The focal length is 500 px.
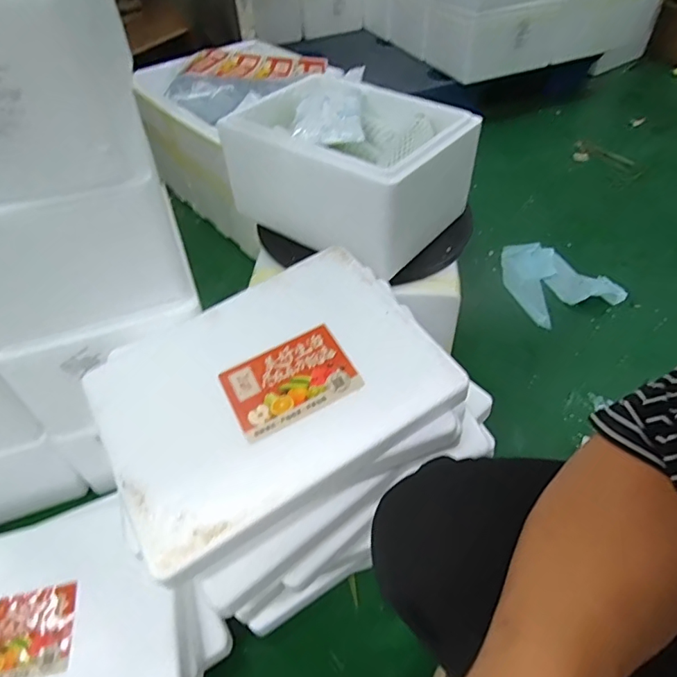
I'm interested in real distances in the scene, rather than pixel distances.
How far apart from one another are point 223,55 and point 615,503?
53.82 inches

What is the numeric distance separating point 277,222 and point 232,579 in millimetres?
575

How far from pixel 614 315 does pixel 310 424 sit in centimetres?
85.6

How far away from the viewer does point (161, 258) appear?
1.999ft

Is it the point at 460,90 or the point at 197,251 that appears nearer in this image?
the point at 197,251

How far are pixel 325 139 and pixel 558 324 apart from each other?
64.0cm

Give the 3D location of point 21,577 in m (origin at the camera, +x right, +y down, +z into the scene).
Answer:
(-0.455, 0.344, 0.724)

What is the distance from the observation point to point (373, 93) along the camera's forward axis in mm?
874

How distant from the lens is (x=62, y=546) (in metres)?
0.771

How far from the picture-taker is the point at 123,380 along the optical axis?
544 millimetres

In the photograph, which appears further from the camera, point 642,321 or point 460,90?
point 460,90

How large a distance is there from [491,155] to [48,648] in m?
1.470

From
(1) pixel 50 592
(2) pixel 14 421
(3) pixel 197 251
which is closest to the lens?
(1) pixel 50 592

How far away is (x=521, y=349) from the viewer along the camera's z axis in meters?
1.047

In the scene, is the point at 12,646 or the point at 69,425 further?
the point at 69,425

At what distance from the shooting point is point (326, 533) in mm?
548

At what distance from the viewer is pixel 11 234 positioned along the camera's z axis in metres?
0.537

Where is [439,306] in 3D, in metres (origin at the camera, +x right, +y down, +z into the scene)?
(0.157, -0.049, 0.785)

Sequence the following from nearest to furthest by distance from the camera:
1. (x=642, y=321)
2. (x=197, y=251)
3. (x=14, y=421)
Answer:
(x=14, y=421)
(x=642, y=321)
(x=197, y=251)

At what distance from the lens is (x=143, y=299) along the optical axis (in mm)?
631

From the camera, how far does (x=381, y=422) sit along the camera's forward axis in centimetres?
50.5

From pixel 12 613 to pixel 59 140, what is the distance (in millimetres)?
537

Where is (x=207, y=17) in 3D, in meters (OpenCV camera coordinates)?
(-0.525, -1.281, 2.010)
